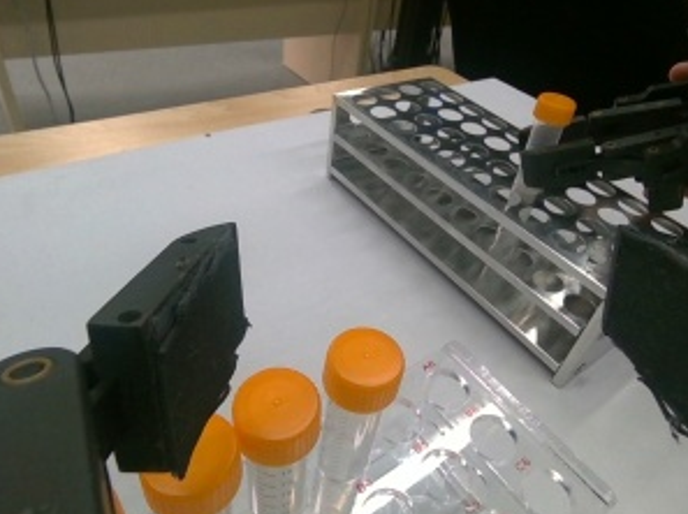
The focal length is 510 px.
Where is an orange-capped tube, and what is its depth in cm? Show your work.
Location: (276, 401)
Edges: (242, 446), (311, 446)
Apparent span = 311 - 242 = 69 px
Real span ~ 1.6 cm
Depth = focal length * real span / apparent span = 510 * 1.6 / 69 = 11.8 cm
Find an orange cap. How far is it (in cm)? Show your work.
Location: (364, 357)
Edges: (349, 410), (377, 329)
Apparent span = sqrt((377 - 349)**2 + (410 - 329)**2) = 86 px
Real span ~ 2.2 cm
Depth = focal length * real span / apparent span = 510 * 2.2 / 86 = 13.0 cm
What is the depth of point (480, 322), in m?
0.316
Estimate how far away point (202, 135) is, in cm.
44.6
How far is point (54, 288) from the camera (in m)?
0.290
